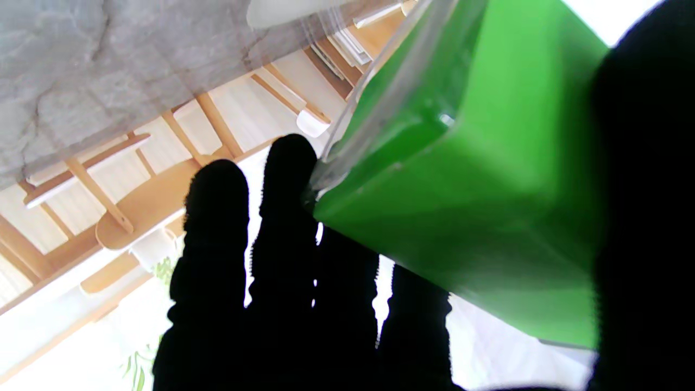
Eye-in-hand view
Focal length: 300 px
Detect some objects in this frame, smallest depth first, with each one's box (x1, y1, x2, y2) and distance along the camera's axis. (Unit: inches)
wooden shelf: [0, 215, 54, 282], 12.8 in
green plant: [121, 257, 176, 391], 13.1 in
wooden shelf: [24, 134, 150, 208], 13.5 in
wooden shelf: [80, 252, 139, 294], 13.7 in
white plastic object: [130, 228, 178, 272], 14.4 in
wooden shelf: [96, 159, 200, 250], 15.0 in
wooden shelf: [196, 93, 243, 158], 16.8 in
white plastic object: [296, 109, 330, 138], 18.6 in
wooden shelf: [304, 47, 352, 100], 20.1 in
wooden shelf: [316, 39, 362, 87], 20.7 in
white plastic object: [353, 3, 401, 29], 22.4 in
wooden shelf: [348, 10, 405, 59], 22.4 in

